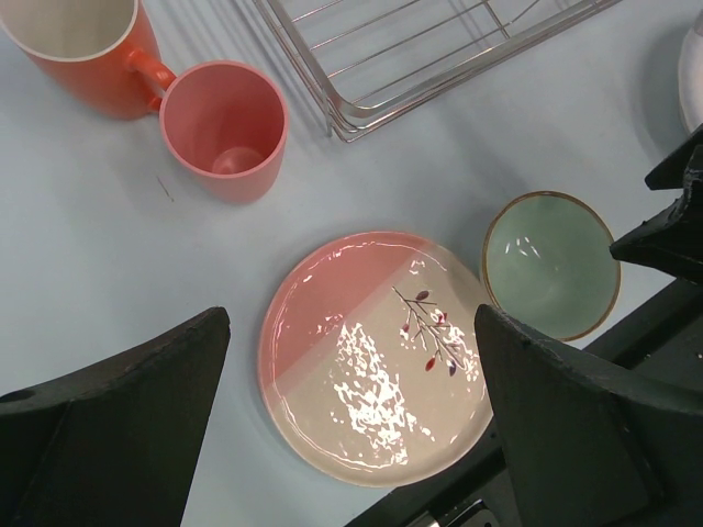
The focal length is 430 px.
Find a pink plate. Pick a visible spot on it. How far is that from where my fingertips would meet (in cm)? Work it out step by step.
Where the fingertips would meet: at (349, 318), depth ≈ 14.9 cm
Pink plate: at (379, 357), depth ≈ 35.7 cm
Ahead = object depth - fingertip depth = 35.7 - 14.9 = 20.8 cm
Right of the fingertips ≈ 2.2 cm
Down from the fingertips ≈ 5.7 cm
Distance = √(ahead² + right² + down²) = √(20.8² + 2.2² + 5.7²) = 21.7 cm
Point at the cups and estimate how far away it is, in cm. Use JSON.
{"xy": [225, 126], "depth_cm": 33.1}
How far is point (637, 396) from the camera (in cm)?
6.9
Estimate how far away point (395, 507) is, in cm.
35.4
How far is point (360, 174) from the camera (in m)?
0.383
